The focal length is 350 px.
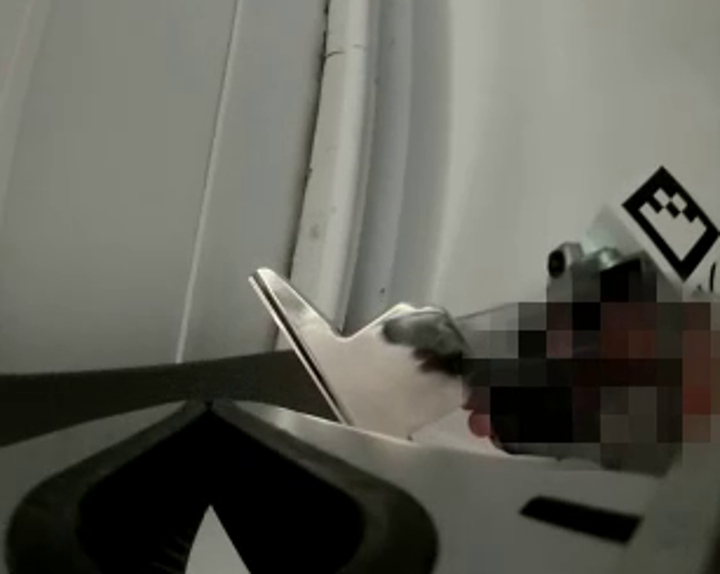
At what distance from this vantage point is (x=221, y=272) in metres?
0.529

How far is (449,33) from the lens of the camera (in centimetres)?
99.9

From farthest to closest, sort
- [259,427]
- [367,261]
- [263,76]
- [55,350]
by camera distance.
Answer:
1. [367,261]
2. [263,76]
3. [55,350]
4. [259,427]

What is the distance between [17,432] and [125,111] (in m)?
0.379

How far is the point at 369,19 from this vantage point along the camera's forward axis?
614mm

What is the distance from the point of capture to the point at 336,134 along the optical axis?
0.624 metres

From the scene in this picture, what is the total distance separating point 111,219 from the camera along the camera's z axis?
34.5 centimetres

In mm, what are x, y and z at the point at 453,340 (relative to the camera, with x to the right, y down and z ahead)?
(48, 27, 192)

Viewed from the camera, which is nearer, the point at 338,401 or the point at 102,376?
the point at 338,401

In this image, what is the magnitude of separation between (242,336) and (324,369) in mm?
454

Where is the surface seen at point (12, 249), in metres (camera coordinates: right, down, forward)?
(-0.349, -0.030, 0.244)

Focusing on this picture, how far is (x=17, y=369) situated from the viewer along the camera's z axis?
0.892ft

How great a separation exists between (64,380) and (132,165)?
0.275m

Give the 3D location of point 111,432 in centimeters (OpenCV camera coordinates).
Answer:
(-5.8, 3.9, 7.1)

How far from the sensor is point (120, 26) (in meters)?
0.289

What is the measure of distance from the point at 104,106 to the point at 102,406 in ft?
1.126

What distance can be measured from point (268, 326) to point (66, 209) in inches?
16.81

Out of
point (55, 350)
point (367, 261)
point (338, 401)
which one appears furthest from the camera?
point (367, 261)

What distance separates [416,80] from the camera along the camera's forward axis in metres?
0.896

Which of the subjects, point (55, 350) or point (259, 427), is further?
point (55, 350)

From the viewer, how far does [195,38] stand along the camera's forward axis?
0.389 m

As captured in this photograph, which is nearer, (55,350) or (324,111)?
(55,350)
